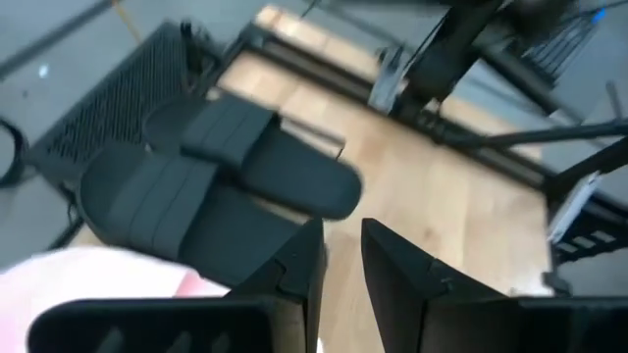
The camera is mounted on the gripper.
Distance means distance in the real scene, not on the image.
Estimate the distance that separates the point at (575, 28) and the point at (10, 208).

The distance is about 203.3 cm.

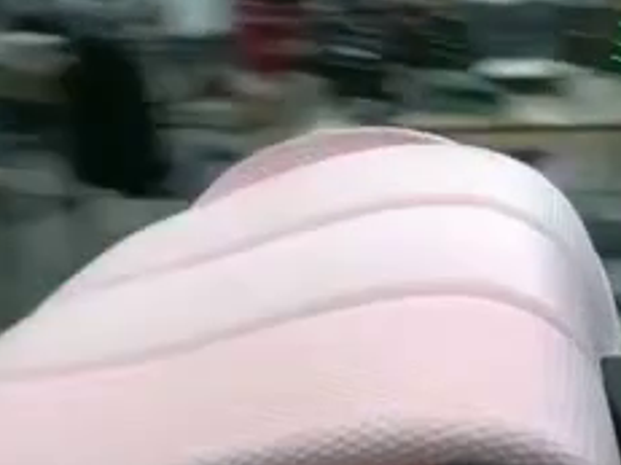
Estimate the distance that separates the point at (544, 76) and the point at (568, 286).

The distance is about 304.7 cm.

